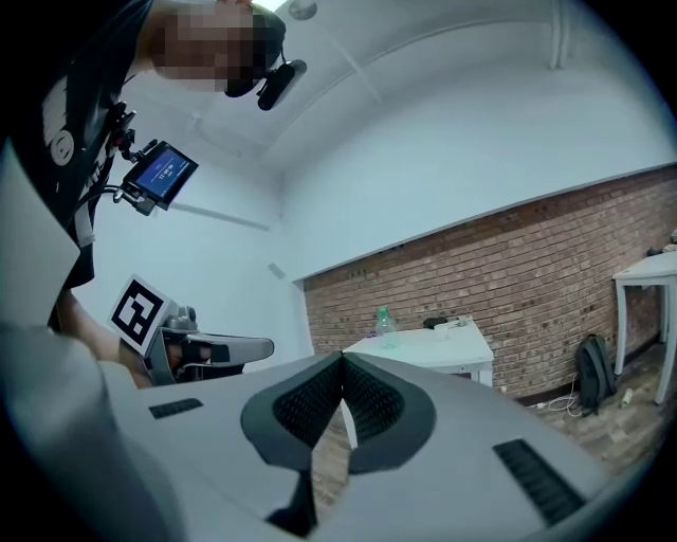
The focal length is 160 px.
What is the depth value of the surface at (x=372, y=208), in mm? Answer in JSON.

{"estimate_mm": 1278}

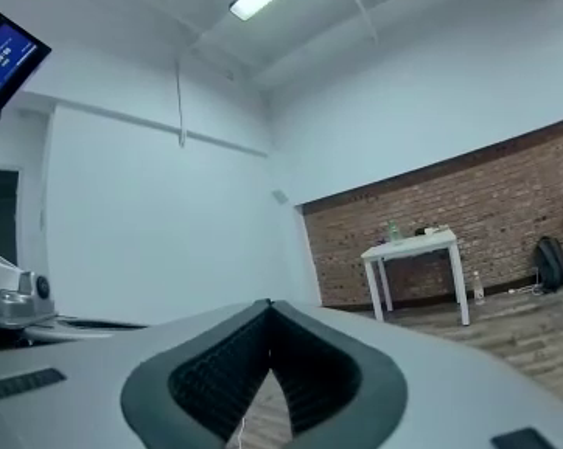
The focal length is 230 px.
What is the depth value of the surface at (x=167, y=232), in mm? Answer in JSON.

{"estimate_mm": 1692}

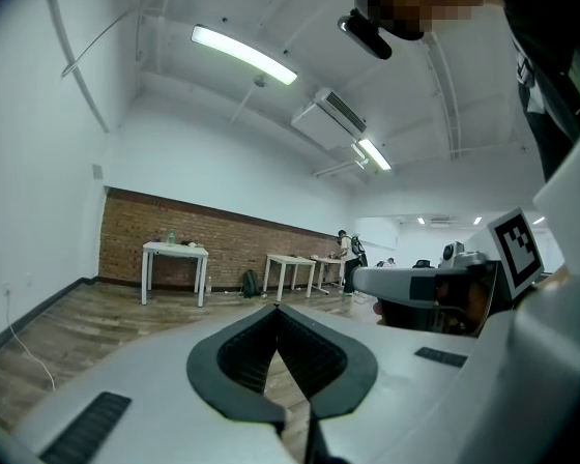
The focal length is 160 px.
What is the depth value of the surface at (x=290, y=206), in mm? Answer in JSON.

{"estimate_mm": 3303}

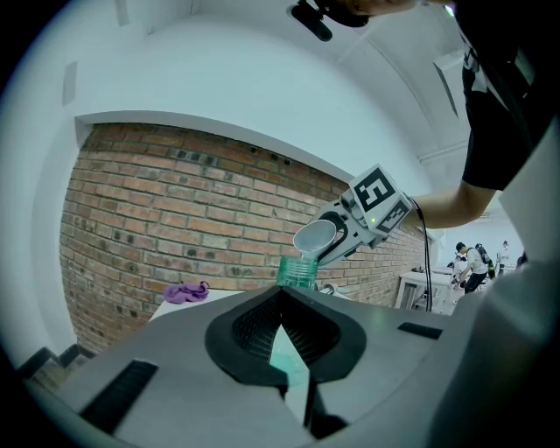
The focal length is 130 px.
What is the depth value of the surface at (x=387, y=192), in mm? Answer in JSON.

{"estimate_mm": 148}

